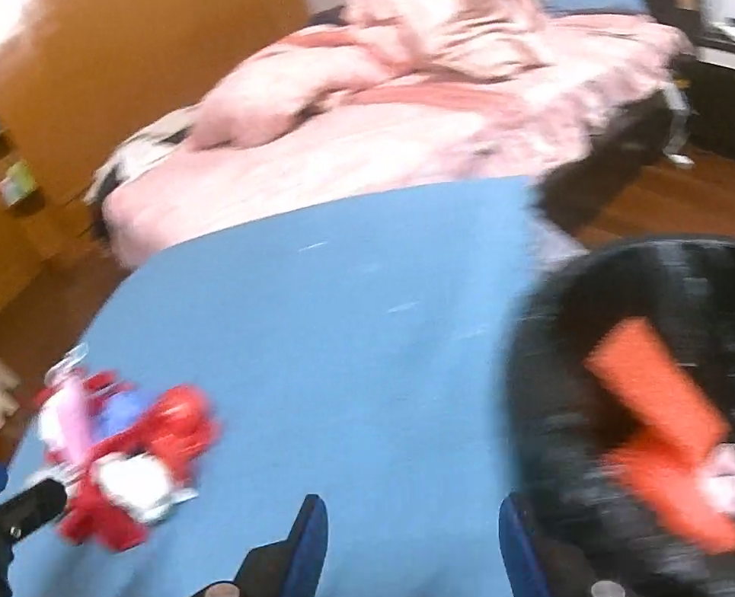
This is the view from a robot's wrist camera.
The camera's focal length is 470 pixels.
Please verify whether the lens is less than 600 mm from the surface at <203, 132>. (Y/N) N
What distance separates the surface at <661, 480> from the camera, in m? 0.284 m
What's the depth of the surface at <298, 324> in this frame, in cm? 41.5 cm
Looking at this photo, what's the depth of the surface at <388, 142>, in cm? 86.8 cm
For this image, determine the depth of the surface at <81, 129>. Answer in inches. 98.6 in
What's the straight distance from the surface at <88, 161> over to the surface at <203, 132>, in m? 1.935 m
